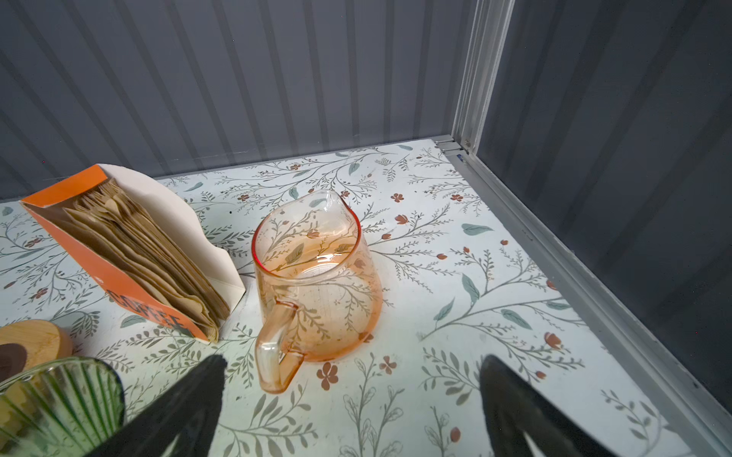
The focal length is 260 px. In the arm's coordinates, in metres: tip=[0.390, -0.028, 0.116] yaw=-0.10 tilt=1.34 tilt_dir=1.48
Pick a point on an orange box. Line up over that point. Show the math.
Orange box: at (174, 216)
Going straight down, the gripper lands at: (359, 445)
Gap right in the image: about -0.143 m
Gap up in the image: about 0.123 m
Image right, in the arm's axes = (cos(yaw), sin(yaw)) = (cos(-0.10), sin(-0.10)) = (0.995, -0.100)
Image up, in the arm's axes = (-sin(yaw), cos(yaw)) = (0.100, 0.995)
Move = gap right * image right + gap up * image up = -0.143 * (0.995, -0.100) + 0.123 * (0.100, 0.995) = (-0.130, 0.137) m
Goal = tip + move = (0.390, -0.028) + (-0.130, 0.137) = (0.260, 0.109) m
Distance to move = sqrt((-0.130)^2 + 0.137^2) = 0.189 m
Lined up already (within 0.02 m)? 0.189 >= 0.02, so no
